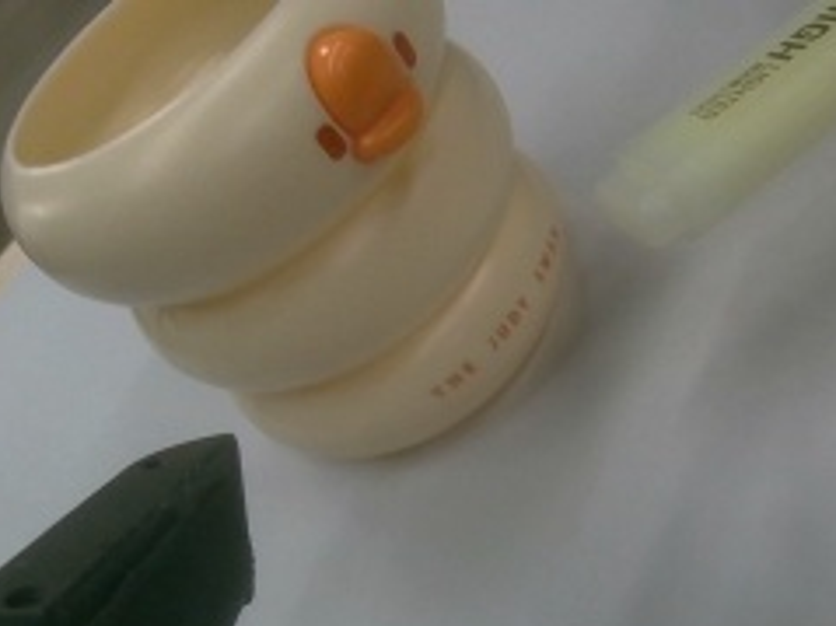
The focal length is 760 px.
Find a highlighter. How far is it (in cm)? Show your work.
Position in the image: (725, 141)
Endpoints: (755, 56), (819, 135)
Apparent size = sqrt((819 - 755)^2 + (135 - 56)^2) = 102 px
Actual size ≈ 1.9 cm
Distance = focal length * actual size / apparent size = 760 * 1.9 / 102 = 14.2 cm
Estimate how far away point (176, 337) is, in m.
0.162
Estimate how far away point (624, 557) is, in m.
0.157
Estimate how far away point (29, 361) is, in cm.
31.9
